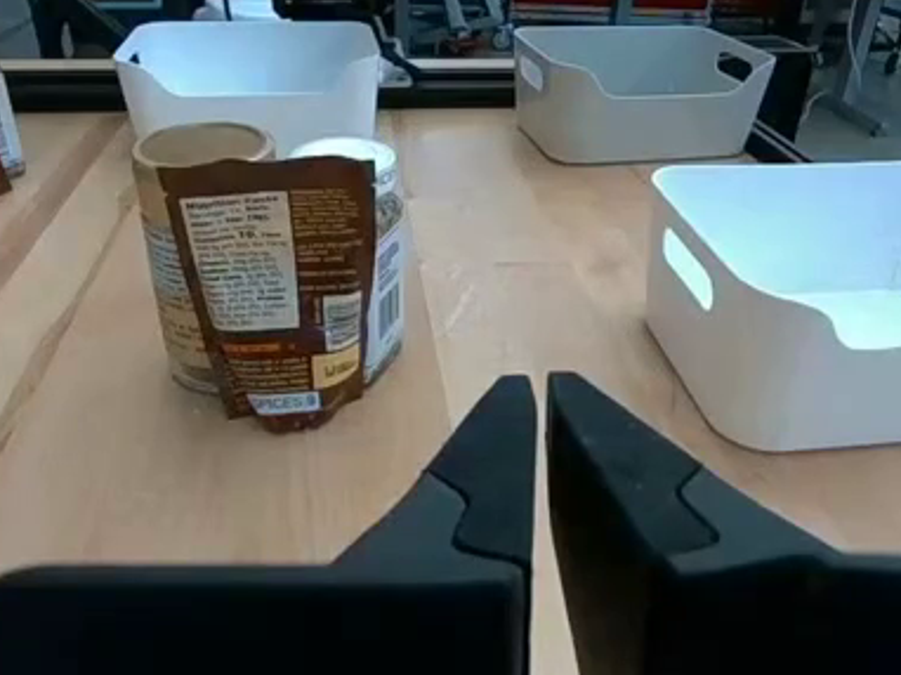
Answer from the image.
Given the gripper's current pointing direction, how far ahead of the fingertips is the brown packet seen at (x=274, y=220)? Counting only the direction the gripper points, the brown packet seen at (x=274, y=220) is ahead of the jaw tips by 18.7 centimetres.
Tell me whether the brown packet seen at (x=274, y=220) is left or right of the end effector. Relative to the gripper, the brown packet seen at (x=274, y=220) is on the left.
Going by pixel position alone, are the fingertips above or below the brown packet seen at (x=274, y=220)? In the 2D image, the fingertips are below the brown packet seen at (x=274, y=220).
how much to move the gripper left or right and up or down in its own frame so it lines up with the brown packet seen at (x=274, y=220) To line the gripper up with the brown packet seen at (x=274, y=220) in its own frame, it should move 8.2 centimetres to the left and 2.8 centimetres down.
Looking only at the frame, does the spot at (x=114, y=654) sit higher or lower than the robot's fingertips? The spot at (x=114, y=654) is lower in the frame.
